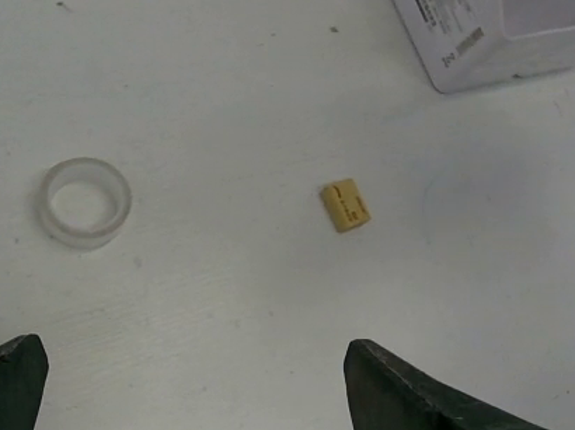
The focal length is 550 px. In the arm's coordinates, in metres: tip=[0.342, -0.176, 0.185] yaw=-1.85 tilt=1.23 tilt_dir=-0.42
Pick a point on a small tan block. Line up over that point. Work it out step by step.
Small tan block: at (341, 206)
Going straight down, the gripper lands at: (98, 409)
Gap right in the image ≈ 0.150 m
Gap up in the image ≈ 0.137 m
Image right, in the arm's axes = (cos(yaw), sin(yaw)) = (cos(-1.85), sin(-1.85)) = (-0.276, -0.961)
Image up, in the arm's axes = (-sin(yaw), cos(yaw)) = (0.961, -0.276)
Move = gap right × image right + gap up × image up = 0.150 × (-0.276, -0.961) + 0.137 × (0.961, -0.276) = (0.090, -0.182) m
Goal = tip + move = (0.342, -0.176) + (0.090, -0.182) = (0.432, -0.358) m
Length of the move = √(0.090² + (-0.182)²) = 0.203 m
Already lined up (within 0.02 m)? 0.203 ≥ 0.02, so no
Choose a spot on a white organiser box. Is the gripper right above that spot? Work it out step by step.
White organiser box: at (470, 41)
Going straight down, the gripper lands at: (98, 409)
Gap right in the image ≈ 0.245 m
Gap up in the image ≈ 0.268 m
Image right, in the arm's axes = (cos(yaw), sin(yaw)) = (cos(-1.85), sin(-1.85)) = (-0.276, -0.961)
Image up, in the arm's axes = (-sin(yaw), cos(yaw)) = (0.961, -0.276)
Move = gap right × image right + gap up × image up = 0.245 × (-0.276, -0.961) + 0.268 × (0.961, -0.276) = (0.190, -0.309) m
Goal = tip + move = (0.342, -0.176) + (0.190, -0.309) = (0.532, -0.485) m
Length of the move = √(0.190² + (-0.309)²) = 0.363 m
Lined up (within 0.02 m)? 0.363 ≥ 0.02, so no
